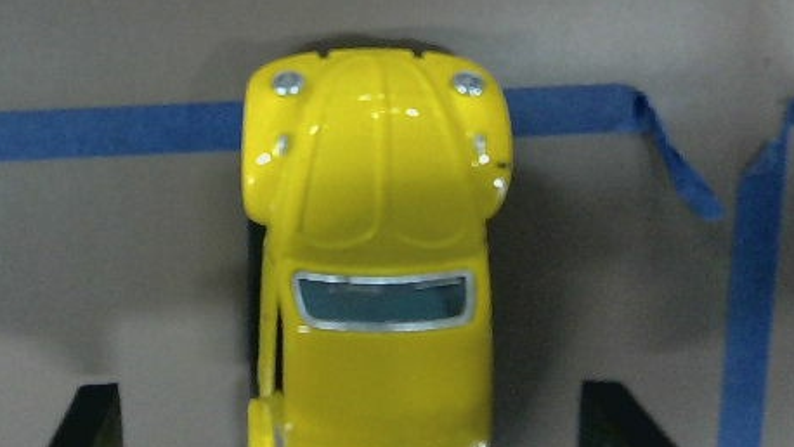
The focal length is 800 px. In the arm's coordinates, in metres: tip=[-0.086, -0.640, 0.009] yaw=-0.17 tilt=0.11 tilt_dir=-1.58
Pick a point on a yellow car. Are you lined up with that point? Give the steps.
Yellow car: pixel (378, 149)
Going straight down, the gripper lands at: (354, 398)
Gap right in the image ≈ 0.003 m
Gap up in the image ≈ 0.054 m
Image right, in the arm's axes = (cos(yaw), sin(yaw)) = (cos(-0.17), sin(-0.17)) = (0.986, -0.169)
Image up, in the arm's axes = (-sin(yaw), cos(yaw)) = (0.169, 0.986)
Move = gap right × image right + gap up × image up = 0.003 × (0.986, -0.169) + 0.054 × (0.169, 0.986) = (0.012, 0.053) m
Goal = tip + move = (-0.086, -0.640) + (0.012, 0.053) = (-0.074, -0.587) m
Length of the move = √(0.012² + 0.053²) = 0.054 m
Lined up (within 0.02 m)? 0.054 ≥ 0.02, so no
